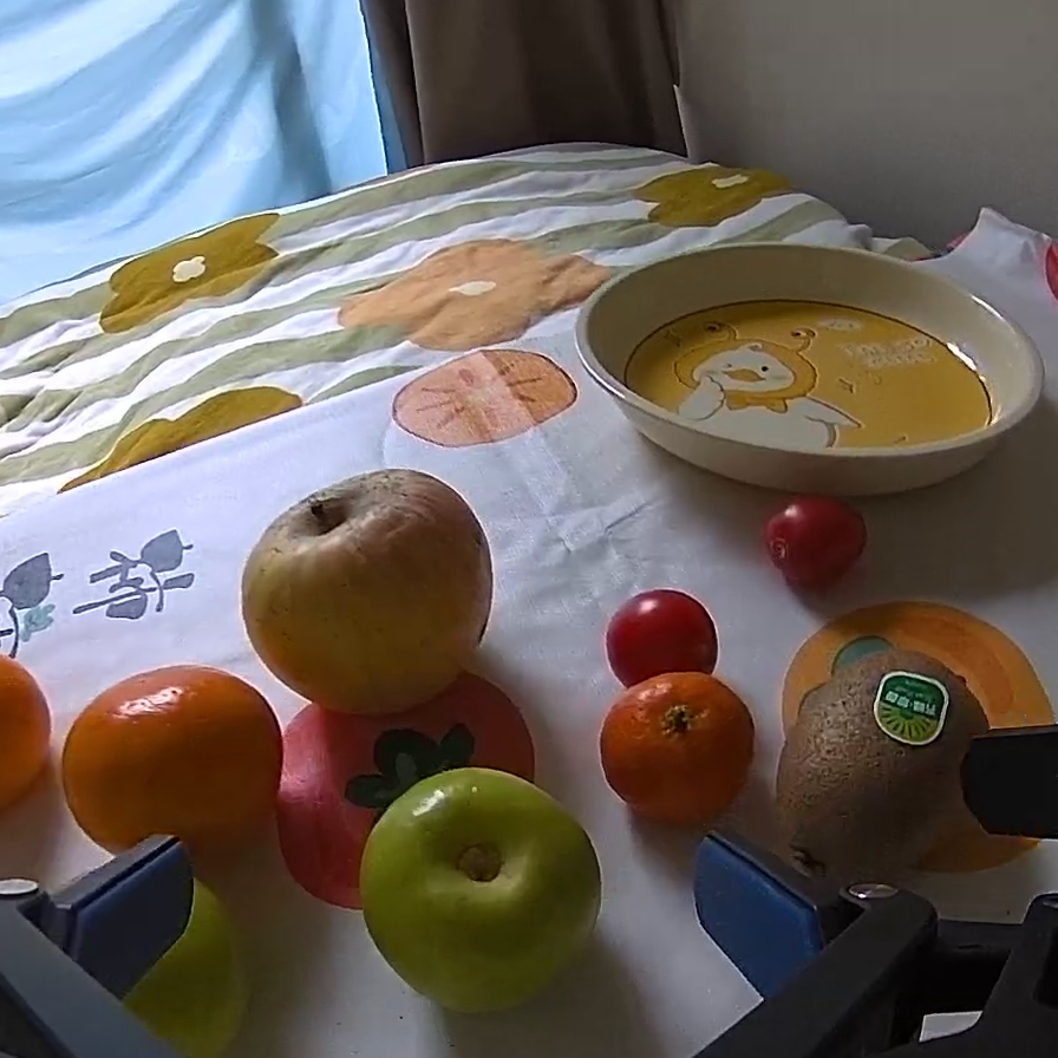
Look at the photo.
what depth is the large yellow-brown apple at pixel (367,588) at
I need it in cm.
23.1
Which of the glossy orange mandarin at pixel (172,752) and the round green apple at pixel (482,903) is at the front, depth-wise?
round green apple
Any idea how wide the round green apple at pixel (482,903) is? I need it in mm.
50
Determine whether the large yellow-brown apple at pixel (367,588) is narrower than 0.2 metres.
yes
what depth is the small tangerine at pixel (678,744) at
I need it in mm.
206
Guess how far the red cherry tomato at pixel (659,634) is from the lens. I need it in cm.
23.6
